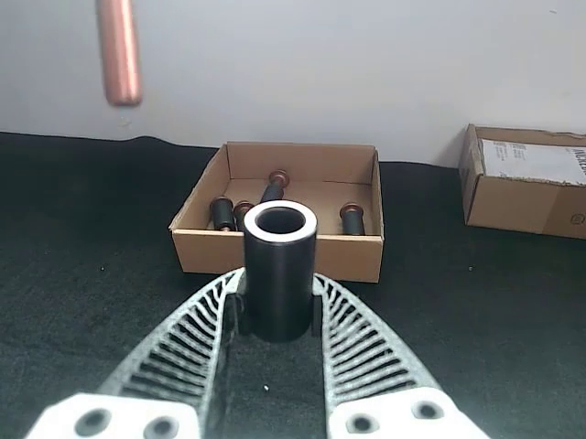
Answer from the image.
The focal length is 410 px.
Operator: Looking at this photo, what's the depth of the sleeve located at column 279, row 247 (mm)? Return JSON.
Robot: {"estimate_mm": 99}
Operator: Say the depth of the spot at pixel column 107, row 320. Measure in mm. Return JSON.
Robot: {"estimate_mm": 295}
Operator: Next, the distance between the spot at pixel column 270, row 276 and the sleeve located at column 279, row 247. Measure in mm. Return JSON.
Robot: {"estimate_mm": 10}
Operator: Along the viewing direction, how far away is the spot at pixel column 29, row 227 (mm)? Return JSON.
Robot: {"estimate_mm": 394}
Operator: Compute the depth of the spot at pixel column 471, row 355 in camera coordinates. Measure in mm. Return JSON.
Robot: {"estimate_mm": 270}
